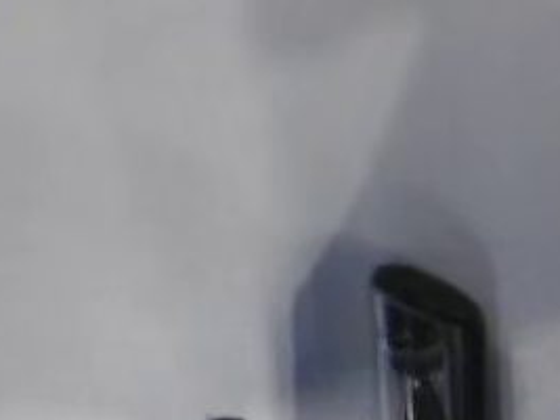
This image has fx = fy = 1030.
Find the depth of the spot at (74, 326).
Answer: The spot at (74, 326) sits about 13.7 centimeters away.
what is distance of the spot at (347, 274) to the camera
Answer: That's 12.4 centimeters.
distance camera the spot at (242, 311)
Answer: It's 13.0 centimeters away.
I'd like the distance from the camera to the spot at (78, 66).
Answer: I'd estimate 12.4 centimeters.
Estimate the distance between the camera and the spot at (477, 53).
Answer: I'd say 11.1 centimeters.
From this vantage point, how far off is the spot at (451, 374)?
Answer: Its depth is about 11.9 centimeters.
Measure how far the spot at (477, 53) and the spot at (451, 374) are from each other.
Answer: They're about 3.7 centimeters apart.
